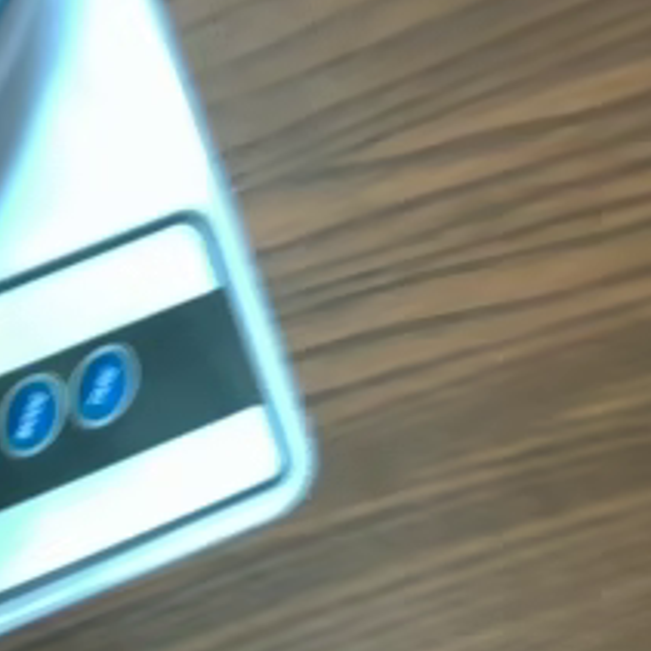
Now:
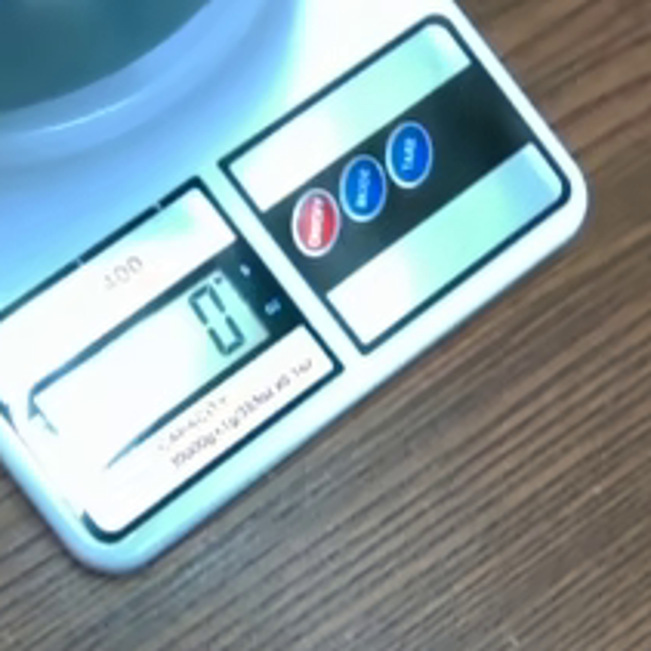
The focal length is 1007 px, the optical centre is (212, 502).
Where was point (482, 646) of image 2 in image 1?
out of view
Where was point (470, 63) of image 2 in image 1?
[219, 286]
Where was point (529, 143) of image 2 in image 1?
[257, 404]
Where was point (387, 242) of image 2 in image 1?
[42, 487]
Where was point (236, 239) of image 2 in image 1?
out of view
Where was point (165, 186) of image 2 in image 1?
out of view
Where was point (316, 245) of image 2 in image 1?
out of view
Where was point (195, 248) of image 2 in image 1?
out of view
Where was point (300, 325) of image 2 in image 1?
out of view
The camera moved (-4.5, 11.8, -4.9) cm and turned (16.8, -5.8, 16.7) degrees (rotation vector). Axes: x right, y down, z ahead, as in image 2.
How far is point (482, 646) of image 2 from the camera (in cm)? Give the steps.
Same point in image 1: out of view, so can't triangulate
Estimated depth ≈ 23.3 cm
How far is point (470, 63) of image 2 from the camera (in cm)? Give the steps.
Same point in image 1: (219, 286)
Lens distortion: small
Without the rotation = (219, 286) rotated by (-16.8, 5.8, -16.7) degrees = (301, 573)
Parallax in y = 573 - 63 = 510 px
Pixels from centre = 573 - 502 = 71 px
Depth = (focal length * move down - pixels from centre * move ahead) / parallax = (1007 * 11.8 - 71 * (-4.9)) / 510 = (11882.6 - (-347.9)) / 510 = 12230.5 / 510 = 24.0 cm
